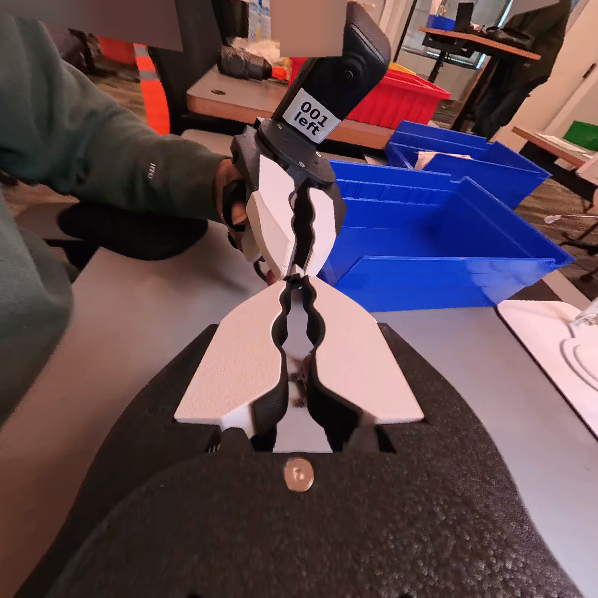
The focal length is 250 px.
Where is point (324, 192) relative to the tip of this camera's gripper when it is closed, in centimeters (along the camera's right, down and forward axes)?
(2.1, -7.7, 5.6)

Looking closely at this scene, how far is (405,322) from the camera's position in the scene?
1.049 ft

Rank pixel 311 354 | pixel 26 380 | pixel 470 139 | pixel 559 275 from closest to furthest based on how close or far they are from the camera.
1. pixel 311 354
2. pixel 26 380
3. pixel 559 275
4. pixel 470 139

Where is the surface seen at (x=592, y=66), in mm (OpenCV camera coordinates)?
(3788, -3000, 3237)

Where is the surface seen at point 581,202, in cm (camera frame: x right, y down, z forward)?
(359.1, -122.7, 318.4)

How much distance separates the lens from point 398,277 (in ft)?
0.834

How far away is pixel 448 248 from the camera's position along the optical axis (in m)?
0.448

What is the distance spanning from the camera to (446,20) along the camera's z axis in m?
2.610

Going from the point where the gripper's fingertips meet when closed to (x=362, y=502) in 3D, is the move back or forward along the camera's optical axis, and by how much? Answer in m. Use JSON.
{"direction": "back", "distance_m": 0.098}

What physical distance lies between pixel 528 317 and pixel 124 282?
0.535m

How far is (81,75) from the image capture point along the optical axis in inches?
10.74

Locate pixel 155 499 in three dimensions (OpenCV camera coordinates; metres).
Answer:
(-0.026, 0.037, 0.046)

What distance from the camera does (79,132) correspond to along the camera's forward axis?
272 millimetres

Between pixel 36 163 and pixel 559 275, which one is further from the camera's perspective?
pixel 559 275

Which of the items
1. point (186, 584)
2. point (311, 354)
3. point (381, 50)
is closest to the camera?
point (186, 584)

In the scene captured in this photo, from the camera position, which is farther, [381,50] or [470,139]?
[470,139]

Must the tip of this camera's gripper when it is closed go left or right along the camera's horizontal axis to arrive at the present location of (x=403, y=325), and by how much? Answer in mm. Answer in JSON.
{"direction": "right", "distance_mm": 132}

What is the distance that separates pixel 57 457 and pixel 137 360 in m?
0.079

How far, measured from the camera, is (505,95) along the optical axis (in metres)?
2.681

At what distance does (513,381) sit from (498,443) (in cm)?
8.7

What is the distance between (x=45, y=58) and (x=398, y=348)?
1.280 feet

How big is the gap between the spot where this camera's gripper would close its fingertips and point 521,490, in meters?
0.267

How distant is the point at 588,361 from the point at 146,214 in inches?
23.40

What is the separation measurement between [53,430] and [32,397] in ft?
0.116

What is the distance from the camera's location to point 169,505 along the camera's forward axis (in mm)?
45

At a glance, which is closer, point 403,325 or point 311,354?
point 311,354

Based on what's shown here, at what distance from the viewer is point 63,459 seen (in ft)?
0.573
